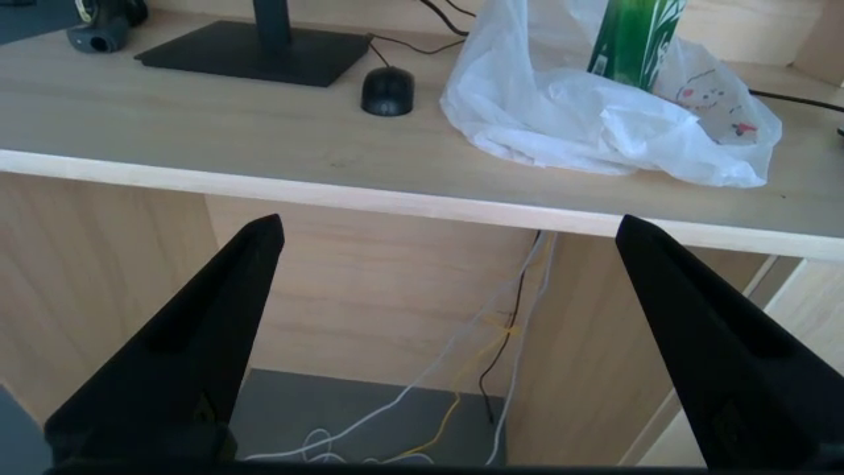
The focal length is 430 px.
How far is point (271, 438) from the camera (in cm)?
107.4
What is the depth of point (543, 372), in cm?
82.3
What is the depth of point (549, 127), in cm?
32.9
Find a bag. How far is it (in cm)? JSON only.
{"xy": [541, 112], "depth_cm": 32.8}
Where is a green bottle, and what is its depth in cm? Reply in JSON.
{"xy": [640, 20], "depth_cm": 35.9}
